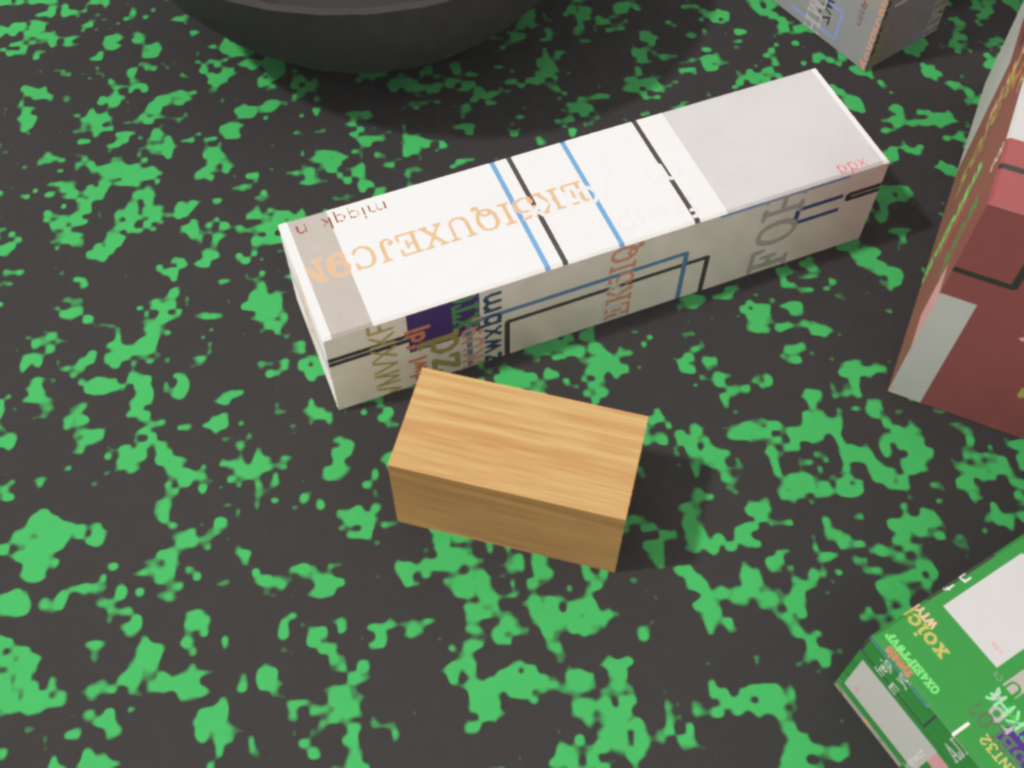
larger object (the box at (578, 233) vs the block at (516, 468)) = box
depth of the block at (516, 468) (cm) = 29.0
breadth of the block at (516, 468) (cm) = 4.4
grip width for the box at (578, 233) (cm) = 5.6
